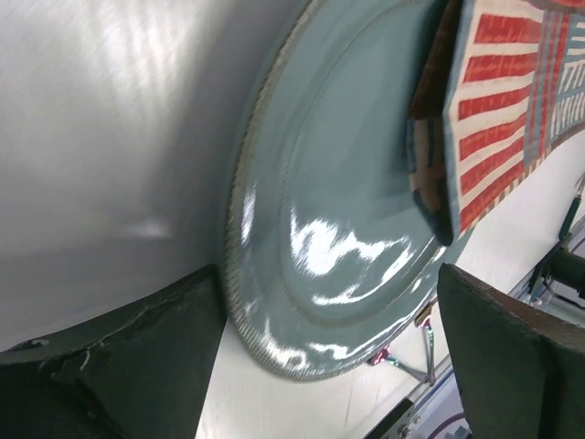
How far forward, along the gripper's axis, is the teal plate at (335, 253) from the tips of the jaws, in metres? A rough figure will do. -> 0.03 m
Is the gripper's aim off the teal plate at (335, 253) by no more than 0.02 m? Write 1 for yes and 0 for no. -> 0
